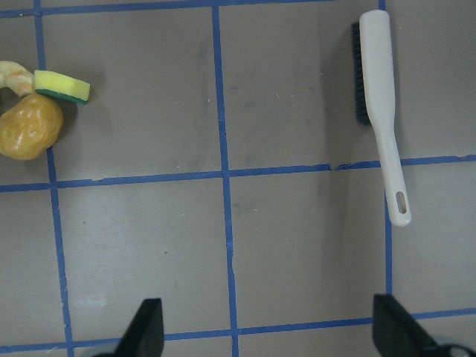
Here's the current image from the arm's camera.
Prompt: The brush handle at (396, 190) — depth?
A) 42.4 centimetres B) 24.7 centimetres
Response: A

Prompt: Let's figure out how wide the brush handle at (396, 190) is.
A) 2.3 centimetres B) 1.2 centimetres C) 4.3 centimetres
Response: A

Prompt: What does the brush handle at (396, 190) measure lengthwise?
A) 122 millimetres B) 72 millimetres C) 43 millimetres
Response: A

